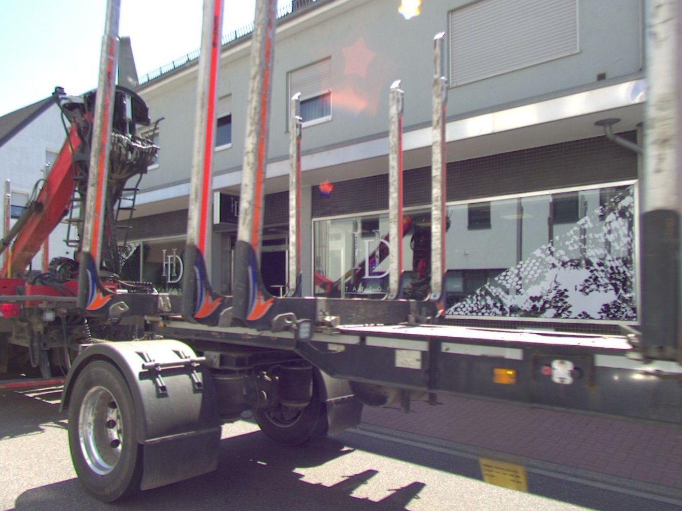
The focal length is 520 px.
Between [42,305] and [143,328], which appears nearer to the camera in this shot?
[42,305]

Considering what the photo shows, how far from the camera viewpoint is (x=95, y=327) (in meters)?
5.27

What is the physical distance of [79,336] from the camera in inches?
210

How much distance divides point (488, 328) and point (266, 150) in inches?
60.4

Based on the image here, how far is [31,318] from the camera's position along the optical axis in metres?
4.72

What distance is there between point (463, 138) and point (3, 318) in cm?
503

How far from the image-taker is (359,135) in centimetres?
237

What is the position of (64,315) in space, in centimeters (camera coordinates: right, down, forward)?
(-290, 61, 520)

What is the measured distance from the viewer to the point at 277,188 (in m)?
2.60

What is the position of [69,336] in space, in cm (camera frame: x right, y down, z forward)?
(-290, 84, 529)

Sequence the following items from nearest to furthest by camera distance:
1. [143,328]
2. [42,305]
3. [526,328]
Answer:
[526,328], [42,305], [143,328]

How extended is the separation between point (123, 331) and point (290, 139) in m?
4.13

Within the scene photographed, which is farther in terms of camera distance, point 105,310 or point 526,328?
point 105,310

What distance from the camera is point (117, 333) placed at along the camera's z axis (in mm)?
5611

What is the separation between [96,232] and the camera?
599 cm

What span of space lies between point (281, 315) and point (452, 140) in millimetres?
2048

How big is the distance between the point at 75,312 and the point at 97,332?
47 cm

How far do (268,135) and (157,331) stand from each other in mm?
4778

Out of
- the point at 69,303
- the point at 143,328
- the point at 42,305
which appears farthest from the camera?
the point at 143,328

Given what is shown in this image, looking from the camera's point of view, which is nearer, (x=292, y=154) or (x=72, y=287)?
(x=292, y=154)

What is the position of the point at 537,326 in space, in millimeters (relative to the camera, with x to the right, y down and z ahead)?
(1192, 425, 3257)

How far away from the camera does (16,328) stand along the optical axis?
5575 millimetres

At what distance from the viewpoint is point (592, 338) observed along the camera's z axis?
2.71 metres
